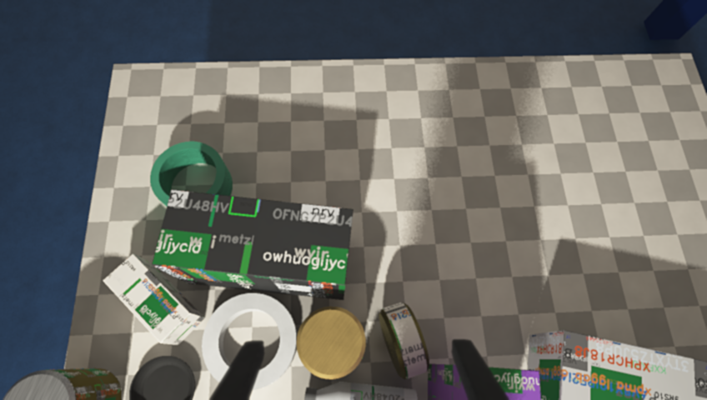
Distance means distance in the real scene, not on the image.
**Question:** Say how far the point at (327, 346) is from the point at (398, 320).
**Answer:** 3.6 inches

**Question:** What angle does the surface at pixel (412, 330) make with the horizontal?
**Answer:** 10°

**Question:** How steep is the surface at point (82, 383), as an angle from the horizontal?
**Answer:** 90°

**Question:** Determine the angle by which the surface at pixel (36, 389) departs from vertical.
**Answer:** 90°

